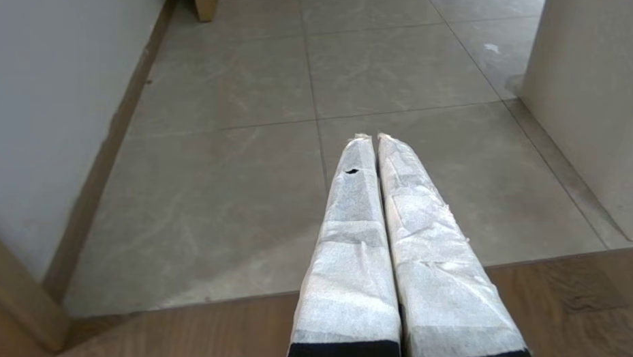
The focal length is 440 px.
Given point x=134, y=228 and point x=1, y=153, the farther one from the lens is point x=134, y=228.
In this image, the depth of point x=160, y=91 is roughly 61.4 inches.
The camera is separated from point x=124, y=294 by 38.0 inches.
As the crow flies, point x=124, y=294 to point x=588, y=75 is 47.0 inches.
